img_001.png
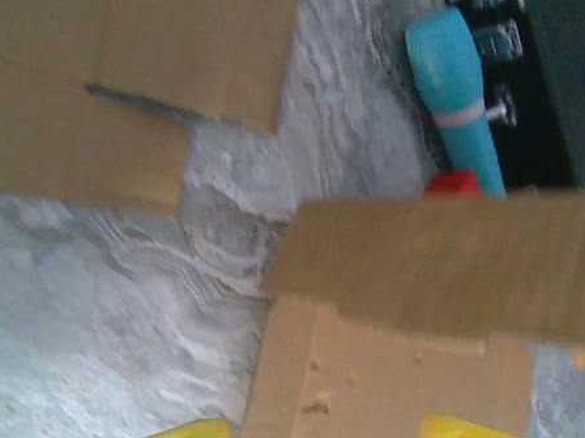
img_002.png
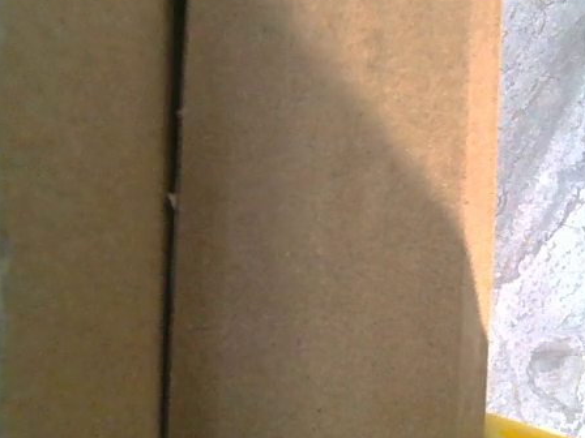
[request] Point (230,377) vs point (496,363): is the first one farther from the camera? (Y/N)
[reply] N
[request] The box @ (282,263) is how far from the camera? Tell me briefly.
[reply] Maybe 70 mm.
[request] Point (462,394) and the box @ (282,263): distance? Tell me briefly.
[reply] About 31 mm apart.
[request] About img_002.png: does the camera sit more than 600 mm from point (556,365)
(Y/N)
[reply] N
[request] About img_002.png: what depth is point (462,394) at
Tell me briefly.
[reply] Around 70 mm.
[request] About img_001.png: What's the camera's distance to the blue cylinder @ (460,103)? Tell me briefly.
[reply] 343 mm from the camera.
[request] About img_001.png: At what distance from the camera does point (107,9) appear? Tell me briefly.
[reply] About 208 mm.
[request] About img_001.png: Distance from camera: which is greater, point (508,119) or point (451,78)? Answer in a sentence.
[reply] Point (508,119) is the farther one.
